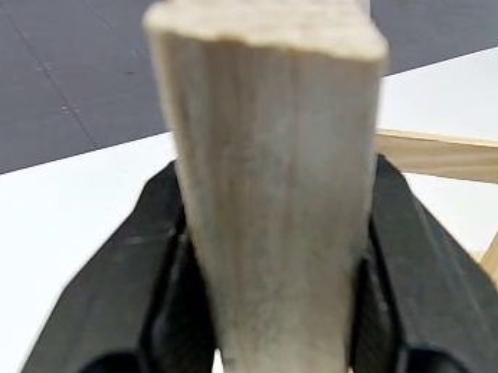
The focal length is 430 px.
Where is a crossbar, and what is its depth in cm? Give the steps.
Position in the image: (464, 160)
Opposite edges: (471, 180), (474, 139)
Size in pixels = √((474 - 471)² + (180 - 139)²) = 41 px
True size ≈ 2.4 cm
Distance = focal length × true size / size in pixels = 430 × 2.4 / 41 = 25.2 cm
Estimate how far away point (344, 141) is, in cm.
5.4
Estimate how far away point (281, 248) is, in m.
0.06
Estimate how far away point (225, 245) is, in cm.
6.0
